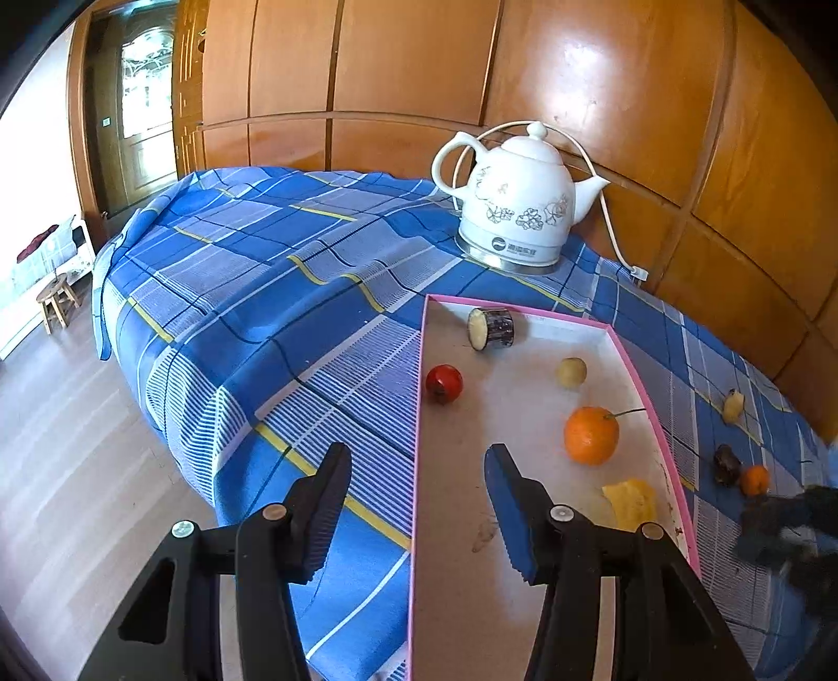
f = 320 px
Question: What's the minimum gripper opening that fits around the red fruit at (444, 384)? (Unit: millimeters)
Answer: 27

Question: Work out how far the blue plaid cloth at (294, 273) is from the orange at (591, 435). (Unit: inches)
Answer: 12.2

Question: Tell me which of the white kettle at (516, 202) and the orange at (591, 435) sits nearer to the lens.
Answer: orange

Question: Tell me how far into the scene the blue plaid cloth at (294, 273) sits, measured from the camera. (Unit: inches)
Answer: 12.4

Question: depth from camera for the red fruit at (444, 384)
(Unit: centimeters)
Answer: 21.3

